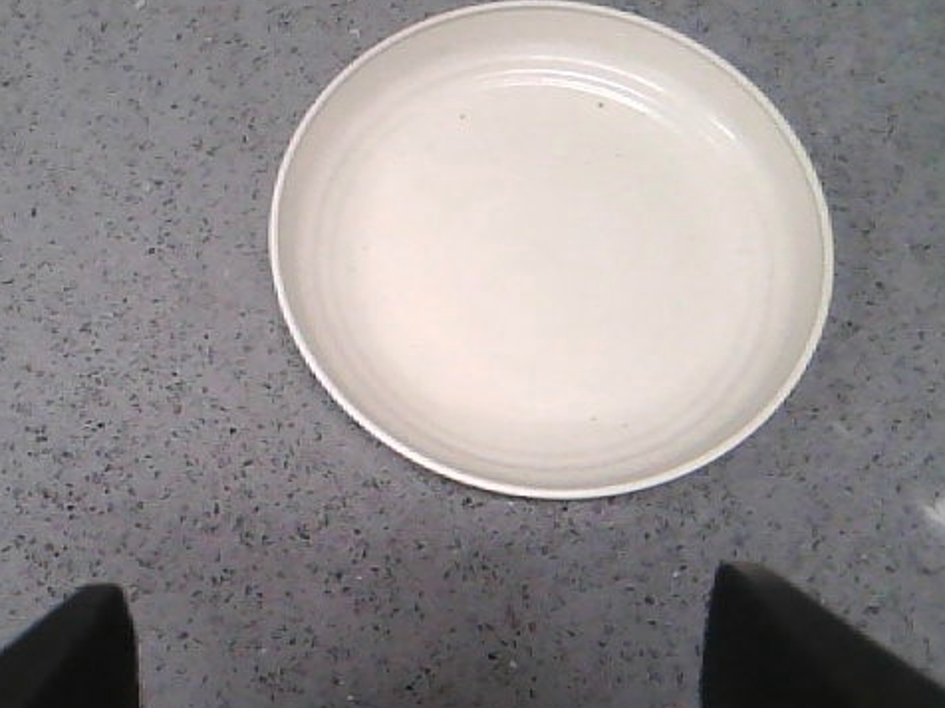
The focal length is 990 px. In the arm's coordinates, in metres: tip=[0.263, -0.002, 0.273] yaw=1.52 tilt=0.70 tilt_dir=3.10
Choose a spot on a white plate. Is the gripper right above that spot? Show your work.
White plate: pixel (552, 244)
Going straight down, the gripper lands at: (406, 690)
Offset right in the picture ≈ 0.053 m
Offset up in the picture ≈ 0.157 m
Picture right, in the arm's axes = (cos(yaw), sin(yaw)) = (cos(1.52), sin(1.52)) = (0.051, 0.999)
Picture up, in the arm's axes = (-sin(yaw), cos(yaw)) = (-0.999, 0.051)
Move = offset right · picture right + offset up · picture up = 0.053 · (0.051, 0.999) + 0.157 · (-0.999, 0.051) = (-0.154, 0.061) m
Target = tip + move = (0.263, -0.002) + (-0.154, 0.061) = (0.109, 0.059) m
Length of the move = √((-0.154)² + 0.061²) = 0.166 m
Lined up (within 0.02 m)? 0.166 ≥ 0.02, so no
